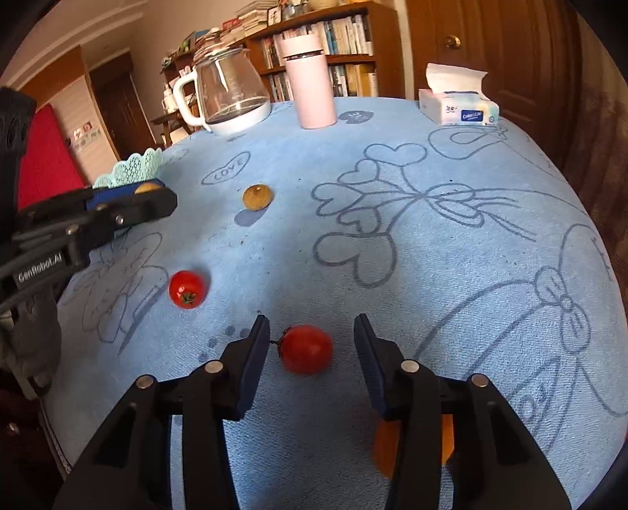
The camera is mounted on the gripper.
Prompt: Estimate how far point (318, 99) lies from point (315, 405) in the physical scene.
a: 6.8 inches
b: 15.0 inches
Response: b

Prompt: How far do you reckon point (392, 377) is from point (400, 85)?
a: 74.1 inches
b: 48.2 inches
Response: b

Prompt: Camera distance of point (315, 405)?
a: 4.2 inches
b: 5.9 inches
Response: a

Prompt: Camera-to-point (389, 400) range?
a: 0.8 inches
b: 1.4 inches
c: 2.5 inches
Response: c

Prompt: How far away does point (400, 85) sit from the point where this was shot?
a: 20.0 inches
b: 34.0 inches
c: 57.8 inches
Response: b

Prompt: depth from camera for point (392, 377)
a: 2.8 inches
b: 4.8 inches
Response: a

